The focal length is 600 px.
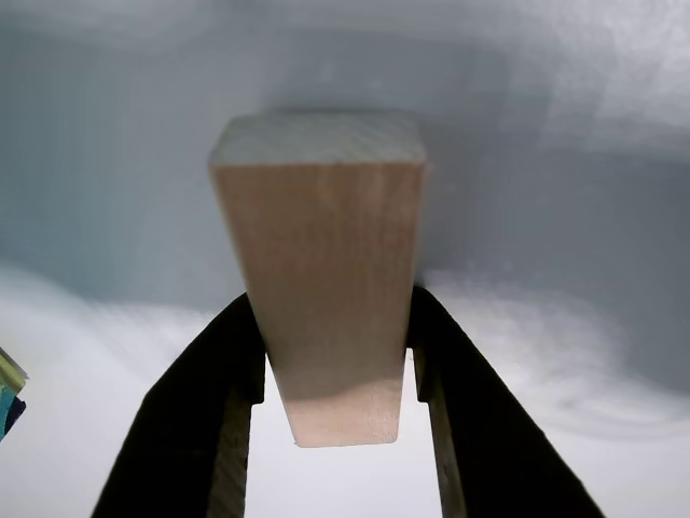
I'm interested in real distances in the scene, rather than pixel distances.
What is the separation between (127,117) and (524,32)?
79 mm

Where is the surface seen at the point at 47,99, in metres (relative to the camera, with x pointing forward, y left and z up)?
(0.106, 0.076, 0.035)

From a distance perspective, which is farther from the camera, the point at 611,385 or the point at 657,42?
the point at 611,385

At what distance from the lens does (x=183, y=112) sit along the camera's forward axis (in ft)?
0.352

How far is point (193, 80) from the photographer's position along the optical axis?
0.102 meters

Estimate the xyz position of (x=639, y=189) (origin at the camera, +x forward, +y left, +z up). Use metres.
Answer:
(0.108, -0.050, 0.013)

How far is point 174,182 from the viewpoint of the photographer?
118 mm

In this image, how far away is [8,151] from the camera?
0.116 meters

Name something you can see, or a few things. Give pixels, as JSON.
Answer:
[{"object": "box", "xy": [8, 380]}]

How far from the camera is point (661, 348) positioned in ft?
0.425

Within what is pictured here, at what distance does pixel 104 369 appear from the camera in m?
0.157

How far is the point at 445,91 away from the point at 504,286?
1.77 inches

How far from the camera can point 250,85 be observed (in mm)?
103

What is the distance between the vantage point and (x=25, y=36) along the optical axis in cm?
9.5

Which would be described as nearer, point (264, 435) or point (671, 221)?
point (671, 221)

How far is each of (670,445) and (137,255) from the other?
0.517 feet

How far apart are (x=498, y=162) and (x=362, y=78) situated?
3.0cm
